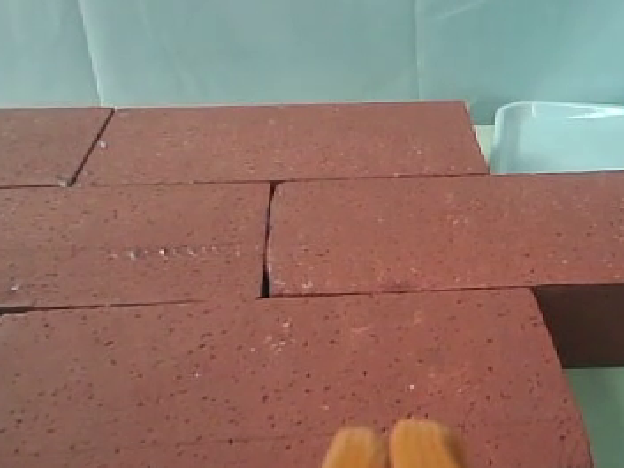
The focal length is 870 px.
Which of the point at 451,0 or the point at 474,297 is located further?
the point at 451,0

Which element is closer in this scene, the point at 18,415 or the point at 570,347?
the point at 18,415

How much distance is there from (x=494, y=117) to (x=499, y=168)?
0.390ft

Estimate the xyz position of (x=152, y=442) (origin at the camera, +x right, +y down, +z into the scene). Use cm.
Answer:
(-5.7, 7.6, 32.2)

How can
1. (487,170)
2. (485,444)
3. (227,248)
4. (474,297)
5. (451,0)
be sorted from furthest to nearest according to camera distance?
(451,0)
(487,170)
(227,248)
(474,297)
(485,444)

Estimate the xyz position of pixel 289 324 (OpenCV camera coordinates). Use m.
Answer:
(-0.010, 0.039, 0.379)

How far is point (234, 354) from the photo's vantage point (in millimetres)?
363

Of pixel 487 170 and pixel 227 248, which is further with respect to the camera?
pixel 487 170

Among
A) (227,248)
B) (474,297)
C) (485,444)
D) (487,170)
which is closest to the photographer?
(485,444)

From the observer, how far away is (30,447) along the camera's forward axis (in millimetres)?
324

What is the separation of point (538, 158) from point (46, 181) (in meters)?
0.336

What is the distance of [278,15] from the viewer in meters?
0.685

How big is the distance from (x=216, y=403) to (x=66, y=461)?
0.056 meters

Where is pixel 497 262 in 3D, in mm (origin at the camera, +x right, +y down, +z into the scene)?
(90, 14, 414)

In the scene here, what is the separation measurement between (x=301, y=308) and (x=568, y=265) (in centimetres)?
13.0

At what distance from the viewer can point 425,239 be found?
0.437m

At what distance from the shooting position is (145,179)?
0.512 metres

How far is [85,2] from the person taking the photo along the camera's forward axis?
0.683 m

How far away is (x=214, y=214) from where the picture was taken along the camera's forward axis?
470 millimetres

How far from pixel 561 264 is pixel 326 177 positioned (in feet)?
0.507

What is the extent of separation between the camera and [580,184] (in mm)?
481

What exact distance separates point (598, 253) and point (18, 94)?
493 millimetres

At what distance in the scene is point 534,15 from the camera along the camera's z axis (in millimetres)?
680
